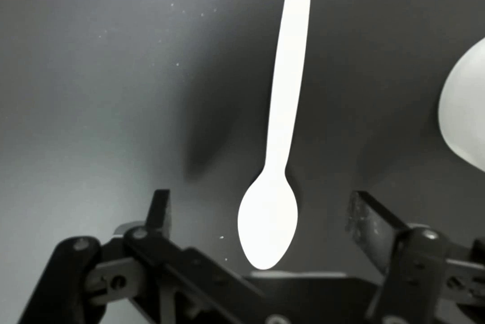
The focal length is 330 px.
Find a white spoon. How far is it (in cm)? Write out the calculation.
Position in the image: (268, 207)
Opposite edges: (264, 269), (277, 42)
Span in pixels = sqrt((277 - 264)^2 + (269 - 42)^2) = 227 px
Physical span: about 12.1 cm
Depth = focal length * physical span / span in pixels = 330 * 12.1 / 227 = 17.6 cm
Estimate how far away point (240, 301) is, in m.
0.08
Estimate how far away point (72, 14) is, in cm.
15.8
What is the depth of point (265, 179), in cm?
17.8
